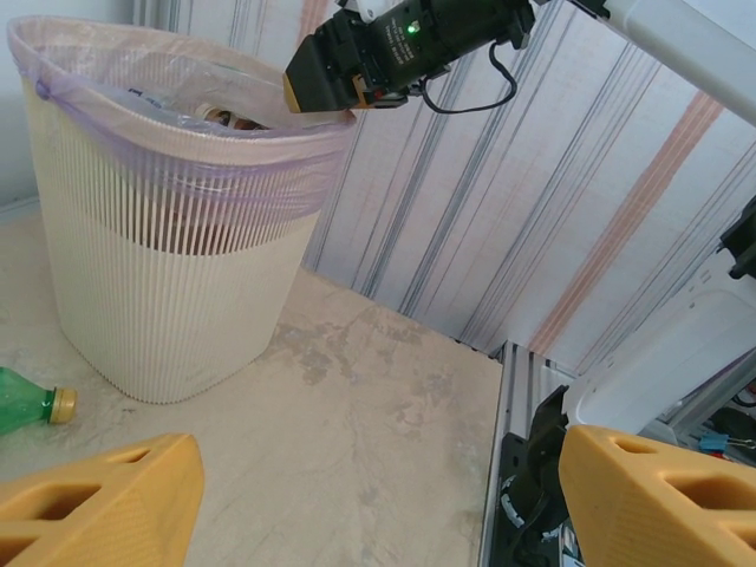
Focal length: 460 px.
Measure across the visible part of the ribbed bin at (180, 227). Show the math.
Real span ≈ 35.1 cm
Opposite edges: (74, 345), (197, 40)
Span in pixels = √((197 − 74)² + (345 − 40)²) = 329 px
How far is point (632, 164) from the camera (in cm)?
61.0
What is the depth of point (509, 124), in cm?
63.5
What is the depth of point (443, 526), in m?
0.466
